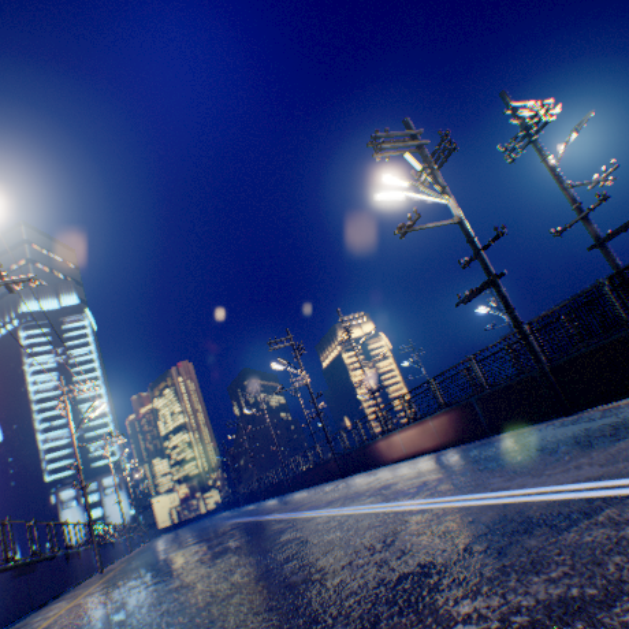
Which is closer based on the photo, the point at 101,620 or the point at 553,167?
the point at 101,620

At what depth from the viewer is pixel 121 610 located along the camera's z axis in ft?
19.3

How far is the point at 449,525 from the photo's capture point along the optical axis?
13.2ft

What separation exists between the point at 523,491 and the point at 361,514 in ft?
10.4

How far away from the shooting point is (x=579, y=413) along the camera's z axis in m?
10.8

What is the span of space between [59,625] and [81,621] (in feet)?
2.76

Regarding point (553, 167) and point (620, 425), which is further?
point (553, 167)

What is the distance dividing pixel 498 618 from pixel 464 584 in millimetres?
569

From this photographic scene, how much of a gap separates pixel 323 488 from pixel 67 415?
44.2 ft

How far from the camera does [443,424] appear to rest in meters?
16.5

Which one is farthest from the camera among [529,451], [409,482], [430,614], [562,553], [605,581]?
[409,482]

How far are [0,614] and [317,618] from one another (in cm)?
1089

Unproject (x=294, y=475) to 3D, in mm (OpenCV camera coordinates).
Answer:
(-1759, 13537, 35537)

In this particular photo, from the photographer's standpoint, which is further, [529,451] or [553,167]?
[553,167]

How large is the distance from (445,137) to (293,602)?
1299 centimetres

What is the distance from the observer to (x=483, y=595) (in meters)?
2.22

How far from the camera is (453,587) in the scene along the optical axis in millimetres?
2468

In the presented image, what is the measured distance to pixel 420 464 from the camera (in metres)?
13.4

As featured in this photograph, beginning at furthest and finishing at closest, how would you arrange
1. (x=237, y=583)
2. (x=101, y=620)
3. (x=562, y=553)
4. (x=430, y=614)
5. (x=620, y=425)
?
(x=620, y=425), (x=101, y=620), (x=237, y=583), (x=562, y=553), (x=430, y=614)

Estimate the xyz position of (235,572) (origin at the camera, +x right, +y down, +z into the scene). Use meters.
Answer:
(-1.08, 3.52, 5.66)

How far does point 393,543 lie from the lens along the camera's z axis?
13.4 ft

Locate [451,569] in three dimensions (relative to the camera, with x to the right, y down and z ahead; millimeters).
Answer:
(874, 1654, 2779)

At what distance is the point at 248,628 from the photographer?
301 cm
